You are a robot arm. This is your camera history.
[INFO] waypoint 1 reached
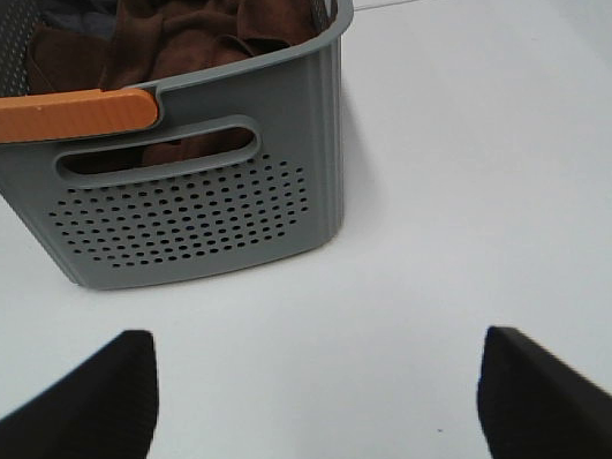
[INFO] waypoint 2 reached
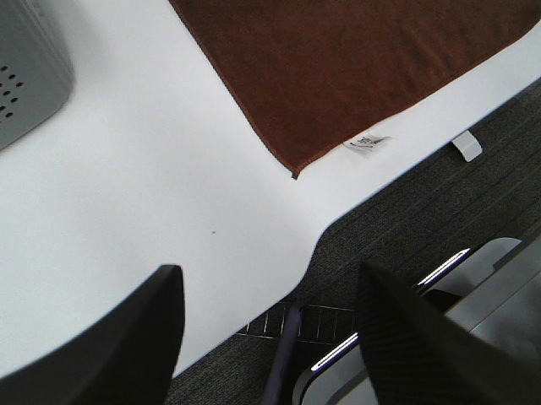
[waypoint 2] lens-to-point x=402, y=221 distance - 116.7 cm
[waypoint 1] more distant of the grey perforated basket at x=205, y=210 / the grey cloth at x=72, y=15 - the grey cloth
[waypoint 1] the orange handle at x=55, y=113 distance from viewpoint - 30.2 cm
